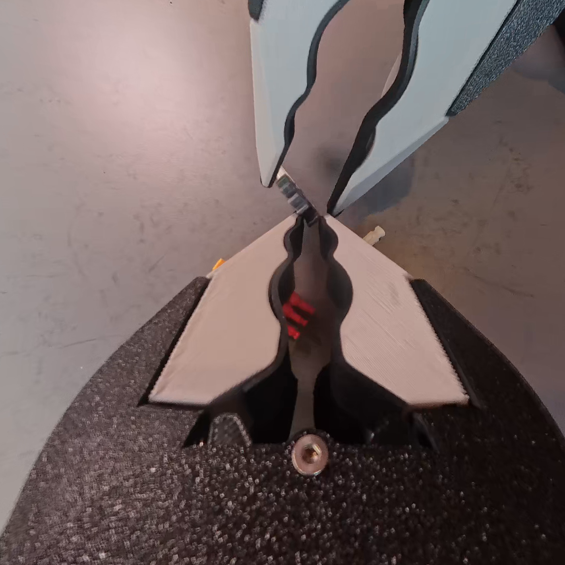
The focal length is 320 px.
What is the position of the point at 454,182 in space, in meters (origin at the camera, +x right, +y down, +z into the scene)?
(0.097, -0.056, 0.163)

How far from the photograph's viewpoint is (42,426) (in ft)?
0.51

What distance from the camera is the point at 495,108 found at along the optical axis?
0.17 meters

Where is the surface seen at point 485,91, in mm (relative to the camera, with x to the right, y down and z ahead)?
(127, -119, 173)

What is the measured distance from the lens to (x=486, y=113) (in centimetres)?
17.0

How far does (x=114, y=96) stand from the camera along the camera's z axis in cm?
19.1

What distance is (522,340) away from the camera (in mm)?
143

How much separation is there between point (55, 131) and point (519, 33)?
22.6 cm

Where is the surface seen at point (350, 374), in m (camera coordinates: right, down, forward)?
(0.016, 0.019, 0.071)

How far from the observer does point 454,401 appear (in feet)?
0.21

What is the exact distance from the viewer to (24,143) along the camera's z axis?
0.616 feet

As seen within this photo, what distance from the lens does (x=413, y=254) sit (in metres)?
0.16

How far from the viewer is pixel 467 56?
0.300 feet

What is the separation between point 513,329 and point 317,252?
0.335 feet

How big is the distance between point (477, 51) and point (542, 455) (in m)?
0.11
